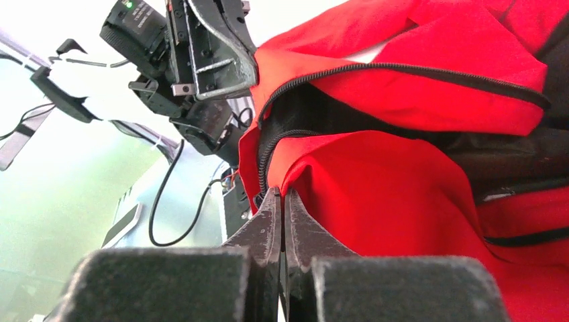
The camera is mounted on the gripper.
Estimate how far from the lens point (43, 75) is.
44.7 cm.
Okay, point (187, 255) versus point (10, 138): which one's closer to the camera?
Point (187, 255).
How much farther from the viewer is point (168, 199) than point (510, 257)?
47.2 cm.
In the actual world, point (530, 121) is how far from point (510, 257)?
9.9 cm.
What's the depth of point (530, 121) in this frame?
20.0 cm.
